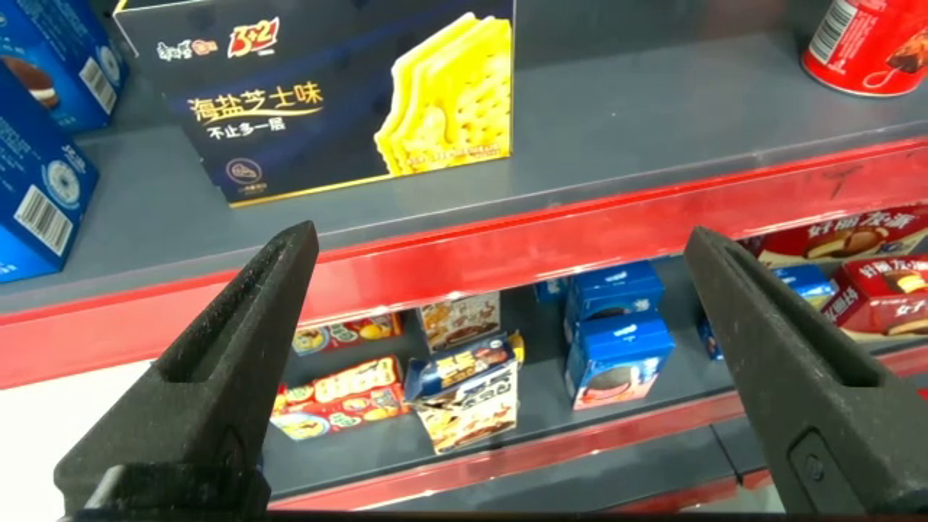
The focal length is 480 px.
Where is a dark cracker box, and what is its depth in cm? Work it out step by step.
Position in the image: (347, 94)
Endpoints: (167, 103), (512, 103)
Size in pixels = 512 − 167 = 345 px
True size ≈ 15.8 cm
Depth = focal length × true size / size in pixels = 480 × 15.8 / 345 = 22.0 cm
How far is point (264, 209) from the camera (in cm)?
25.1
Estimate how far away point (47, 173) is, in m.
0.234
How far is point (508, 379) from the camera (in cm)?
48.3
